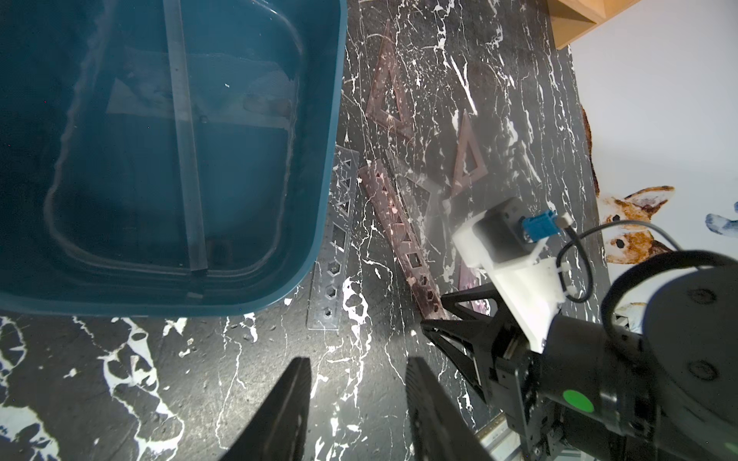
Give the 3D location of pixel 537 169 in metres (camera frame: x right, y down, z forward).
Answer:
(0.290, -0.085, 0.422)

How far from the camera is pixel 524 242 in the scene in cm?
17.9

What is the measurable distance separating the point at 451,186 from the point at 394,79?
0.445ft

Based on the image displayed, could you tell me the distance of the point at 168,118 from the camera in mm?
184

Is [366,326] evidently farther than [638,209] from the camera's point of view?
No

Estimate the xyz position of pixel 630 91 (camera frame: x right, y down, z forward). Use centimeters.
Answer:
(51.7, -24.0, 49.0)

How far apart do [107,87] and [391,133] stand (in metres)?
0.231

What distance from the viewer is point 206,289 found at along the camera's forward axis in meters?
0.175

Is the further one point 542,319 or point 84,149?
point 542,319

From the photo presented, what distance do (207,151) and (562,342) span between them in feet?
0.959

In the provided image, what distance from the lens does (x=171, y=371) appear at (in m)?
0.174

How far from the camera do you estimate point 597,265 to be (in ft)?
1.638

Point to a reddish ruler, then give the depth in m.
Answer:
(401, 236), 0.276 m

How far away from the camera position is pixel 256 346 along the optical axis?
0.656ft

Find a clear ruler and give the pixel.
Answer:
(182,132)

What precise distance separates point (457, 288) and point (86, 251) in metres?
0.328

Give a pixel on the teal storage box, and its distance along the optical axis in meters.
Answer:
(311,191), 0.182 meters

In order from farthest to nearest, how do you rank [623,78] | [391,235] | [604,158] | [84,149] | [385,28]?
[604,158]
[623,78]
[385,28]
[391,235]
[84,149]

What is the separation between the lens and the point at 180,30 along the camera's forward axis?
0.631 ft

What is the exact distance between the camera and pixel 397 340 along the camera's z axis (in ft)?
0.859
